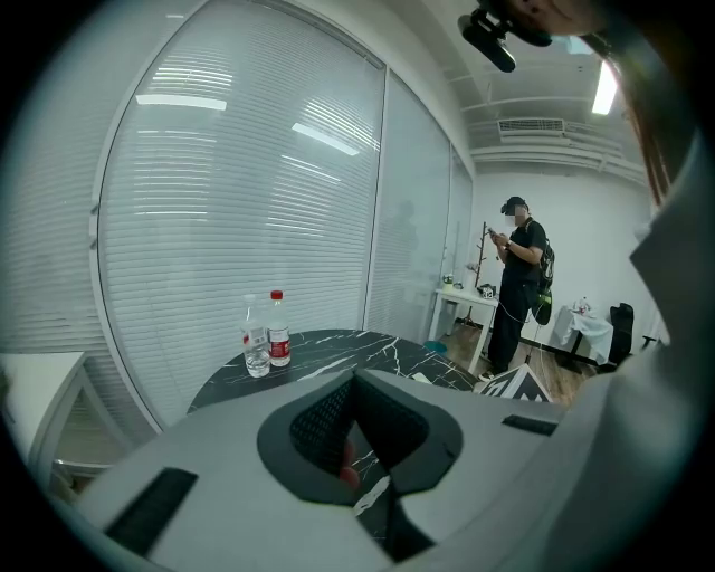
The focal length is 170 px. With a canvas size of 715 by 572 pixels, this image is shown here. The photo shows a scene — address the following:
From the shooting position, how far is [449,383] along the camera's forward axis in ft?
1.413

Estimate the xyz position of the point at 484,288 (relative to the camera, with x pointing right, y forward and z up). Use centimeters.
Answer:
(117.1, 133.7, -3.0)

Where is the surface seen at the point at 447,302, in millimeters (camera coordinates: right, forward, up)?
(936, 1618, -173)

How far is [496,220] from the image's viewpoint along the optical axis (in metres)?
2.055

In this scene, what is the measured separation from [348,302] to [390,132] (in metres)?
1.012

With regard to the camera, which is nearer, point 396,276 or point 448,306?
point 396,276

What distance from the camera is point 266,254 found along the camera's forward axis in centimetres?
55.3

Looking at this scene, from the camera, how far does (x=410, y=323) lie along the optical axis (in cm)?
137.0

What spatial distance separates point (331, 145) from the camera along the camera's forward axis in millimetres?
593

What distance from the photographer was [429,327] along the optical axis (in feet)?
5.630

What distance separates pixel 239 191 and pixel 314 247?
0.344 m

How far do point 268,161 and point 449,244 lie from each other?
5.716ft

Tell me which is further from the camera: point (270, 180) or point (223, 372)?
point (270, 180)

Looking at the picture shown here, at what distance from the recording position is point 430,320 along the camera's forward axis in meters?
1.682

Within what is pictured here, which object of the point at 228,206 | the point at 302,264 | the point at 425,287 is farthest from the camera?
the point at 425,287

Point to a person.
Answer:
[523,279]

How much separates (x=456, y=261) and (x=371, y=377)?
2216 mm

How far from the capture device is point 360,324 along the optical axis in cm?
96.1
